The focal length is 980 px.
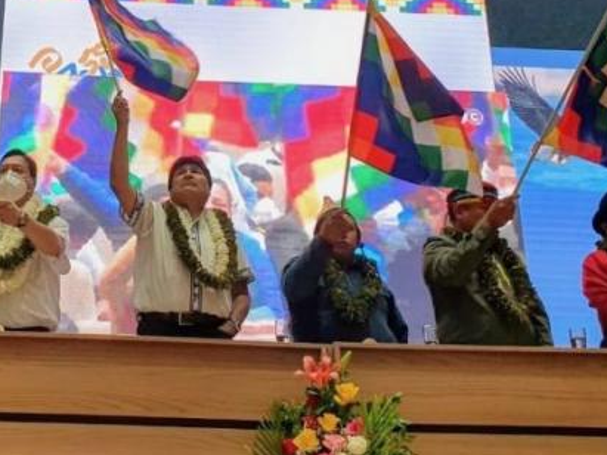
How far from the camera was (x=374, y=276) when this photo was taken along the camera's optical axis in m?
3.95

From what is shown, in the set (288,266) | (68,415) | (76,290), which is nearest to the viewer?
(68,415)

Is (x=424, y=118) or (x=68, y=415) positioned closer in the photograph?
(x=68, y=415)

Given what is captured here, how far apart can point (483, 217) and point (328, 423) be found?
1.24m

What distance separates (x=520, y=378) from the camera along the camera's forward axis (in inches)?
130

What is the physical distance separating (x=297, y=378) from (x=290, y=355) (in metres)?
0.08

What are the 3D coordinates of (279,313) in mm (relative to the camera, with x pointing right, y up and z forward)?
(-129, -461, 5242)

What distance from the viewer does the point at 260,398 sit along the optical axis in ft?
10.1

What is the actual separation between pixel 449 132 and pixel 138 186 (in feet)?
6.33

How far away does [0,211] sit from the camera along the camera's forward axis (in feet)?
11.2

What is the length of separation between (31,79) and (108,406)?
2967 mm

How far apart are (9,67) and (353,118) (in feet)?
7.87

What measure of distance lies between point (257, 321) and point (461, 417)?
2143mm

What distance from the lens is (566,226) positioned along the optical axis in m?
5.66

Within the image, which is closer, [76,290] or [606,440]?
[606,440]

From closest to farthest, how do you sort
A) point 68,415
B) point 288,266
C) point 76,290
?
1. point 68,415
2. point 288,266
3. point 76,290

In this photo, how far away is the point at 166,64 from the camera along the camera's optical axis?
396cm

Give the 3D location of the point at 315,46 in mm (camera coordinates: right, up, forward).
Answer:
(63, 1060, 5808)

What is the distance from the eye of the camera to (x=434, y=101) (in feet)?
13.2

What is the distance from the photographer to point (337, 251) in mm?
3888

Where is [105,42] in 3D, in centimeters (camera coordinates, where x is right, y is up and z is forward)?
(-79, 74, 384)

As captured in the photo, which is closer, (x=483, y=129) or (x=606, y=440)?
(x=606, y=440)

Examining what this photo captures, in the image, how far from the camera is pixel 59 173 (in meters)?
5.28
